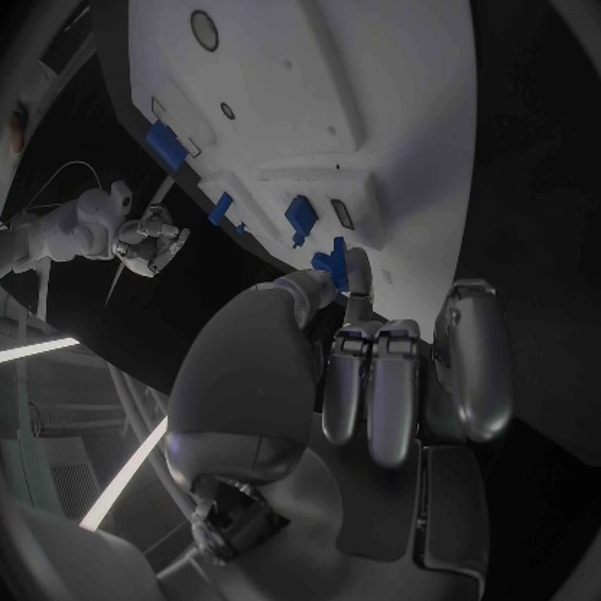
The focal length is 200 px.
<question>Distance of point column 344, row 126 from the lens in inches? Round it. Number only.</question>
<answer>3</answer>
<question>What's the camera's distance to point column 344, row 218 in inches? Round it. Number only.</question>
<answer>5</answer>
<question>Any idea how far point column 331, row 156 is from point column 435, row 260 in inches? Round it. Number only.</question>
<answer>3</answer>
<question>ok so point column 330, row 213 and point column 435, row 260, which one is further away from the camera in this shot</question>
<answer>point column 330, row 213</answer>
<question>How far off is point column 265, row 119 from point column 344, row 218 in inches? Round it. Number only.</question>
<answer>3</answer>
<question>Point column 265, row 119 and point column 398, row 246: which of them is farther from the lens?</question>
<answer>point column 398, row 246</answer>
